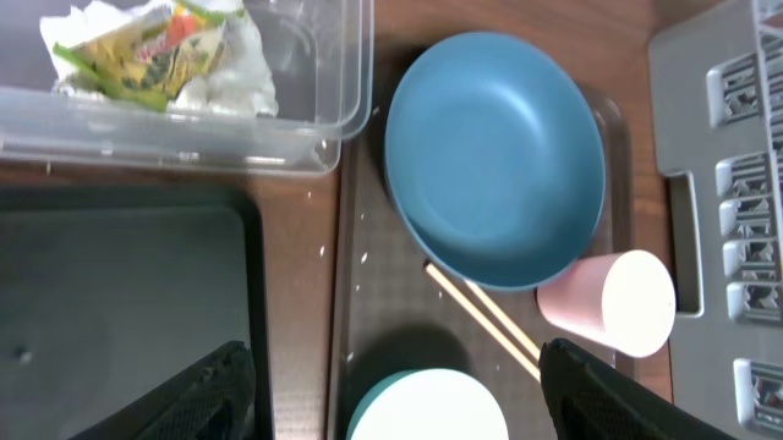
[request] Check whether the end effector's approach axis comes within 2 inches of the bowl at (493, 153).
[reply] No.
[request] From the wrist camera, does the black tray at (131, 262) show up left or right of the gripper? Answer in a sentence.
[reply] In the photo, the black tray at (131, 262) is found to the left of the gripper.
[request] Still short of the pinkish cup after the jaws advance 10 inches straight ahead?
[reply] No.
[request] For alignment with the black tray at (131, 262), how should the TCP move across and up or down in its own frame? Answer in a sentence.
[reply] The sideways and vertical offset from the gripper's axis to the black tray at (131, 262) is 6.6 inches left and 2.5 inches down.
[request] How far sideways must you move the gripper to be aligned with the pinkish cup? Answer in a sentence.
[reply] Measured left/right from the fingertips, the pinkish cup sits 6.0 inches right.
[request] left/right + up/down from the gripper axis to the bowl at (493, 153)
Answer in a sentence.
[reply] The sideways and vertical offset from the gripper's axis to the bowl at (493, 153) is 3.5 inches right and 1.2 inches down.
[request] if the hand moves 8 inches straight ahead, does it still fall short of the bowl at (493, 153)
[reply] Yes.
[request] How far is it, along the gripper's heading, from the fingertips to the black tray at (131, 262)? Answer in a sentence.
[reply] The approach depth from the fingertips to the black tray at (131, 262) is about 5.7 inches.
